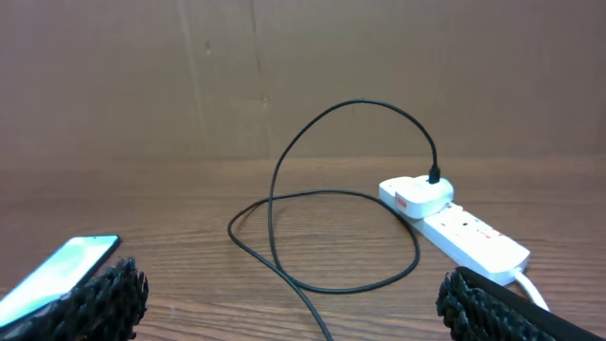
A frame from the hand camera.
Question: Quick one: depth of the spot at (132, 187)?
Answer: The depth is 58.5 cm.

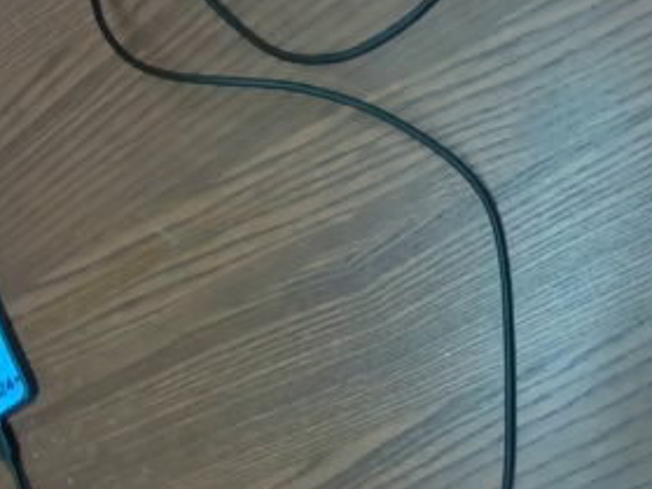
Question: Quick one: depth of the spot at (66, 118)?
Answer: The depth is 49.0 cm.

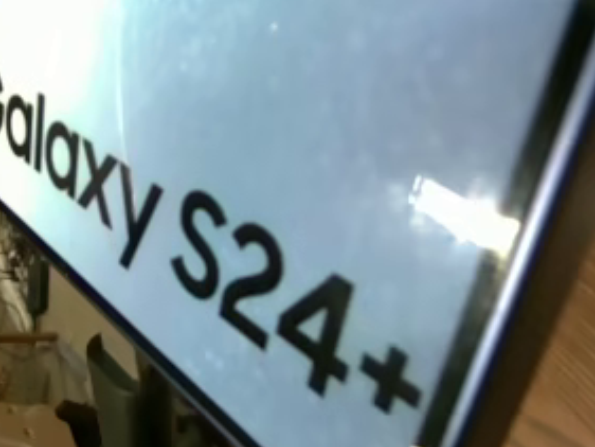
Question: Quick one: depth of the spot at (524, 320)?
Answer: The depth is 3.8 cm.

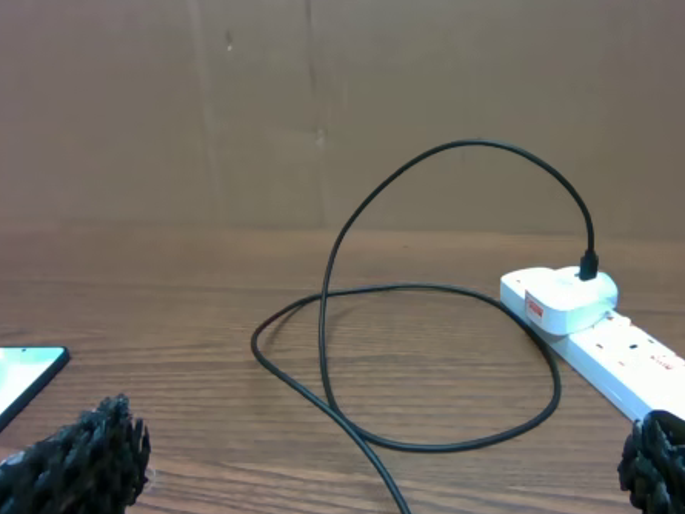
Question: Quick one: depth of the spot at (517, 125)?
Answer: The depth is 55.6 cm.

